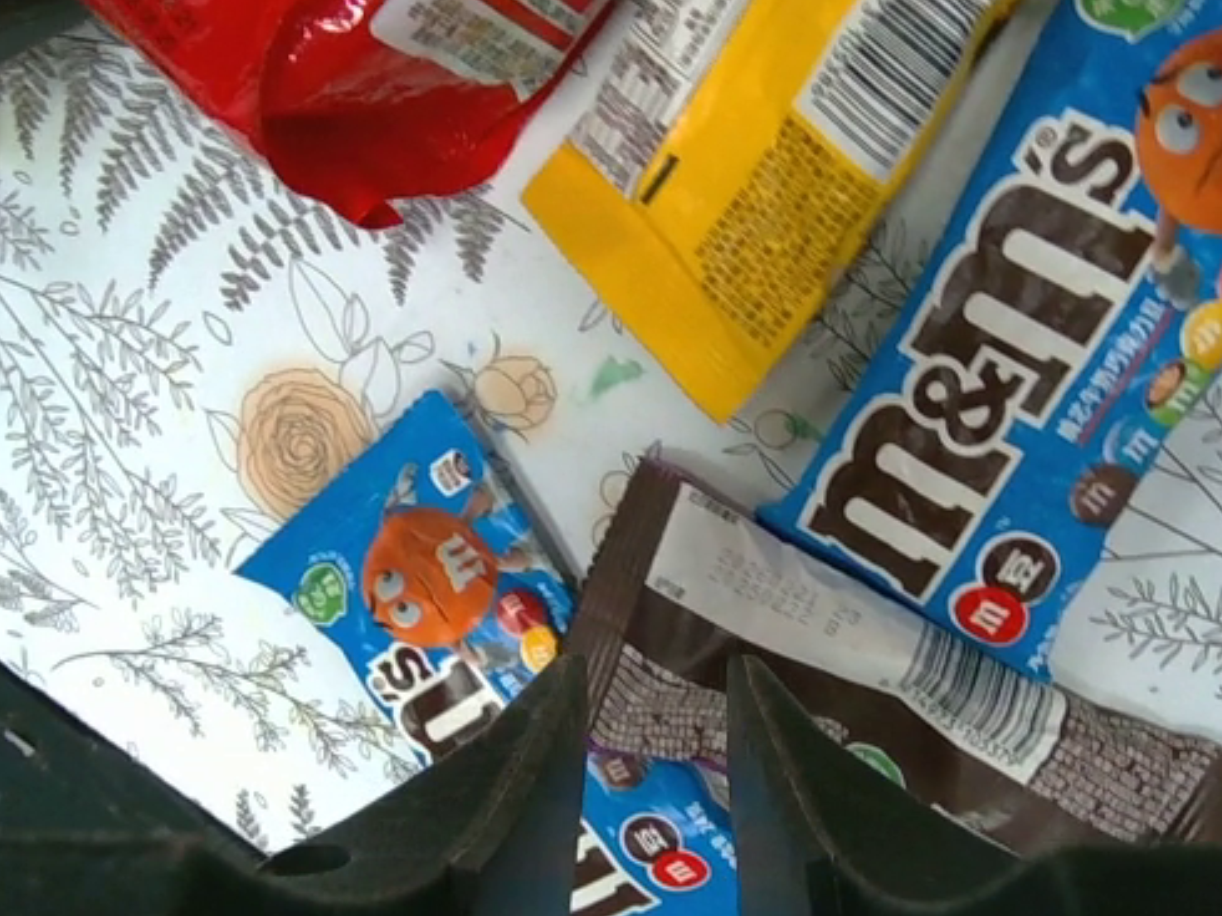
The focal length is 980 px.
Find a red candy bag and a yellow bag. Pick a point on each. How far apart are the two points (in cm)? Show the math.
Red candy bag: pixel (382, 70), depth ≈ 15.3 cm
Yellow bag: pixel (787, 80), depth ≈ 16.0 cm
Offset across the image ≈ 6.5 cm
Depth offset = 16.0 - 15.3 = 0.7 cm
Distance = sqrt(offset across the image^2 + depth offset^2) = sqrt(6.5^2 + 0.7^2) = 6.5 cm
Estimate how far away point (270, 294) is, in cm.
22.4
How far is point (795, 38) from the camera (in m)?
0.16
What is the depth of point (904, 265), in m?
0.18
